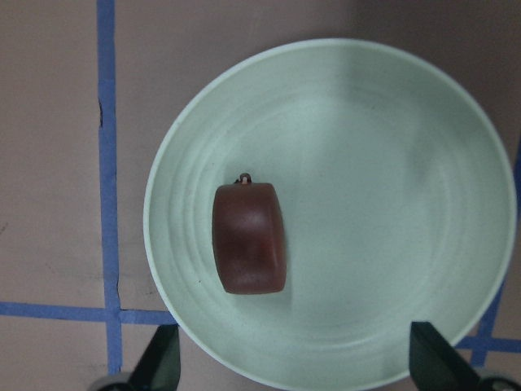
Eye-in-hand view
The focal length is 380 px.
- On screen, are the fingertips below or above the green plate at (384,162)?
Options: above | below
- below
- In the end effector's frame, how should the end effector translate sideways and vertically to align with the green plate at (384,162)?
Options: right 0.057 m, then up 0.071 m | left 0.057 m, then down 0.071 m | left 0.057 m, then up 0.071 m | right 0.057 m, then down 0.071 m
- right 0.057 m, then up 0.071 m
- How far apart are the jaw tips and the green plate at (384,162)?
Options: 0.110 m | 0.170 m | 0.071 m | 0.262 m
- 0.110 m
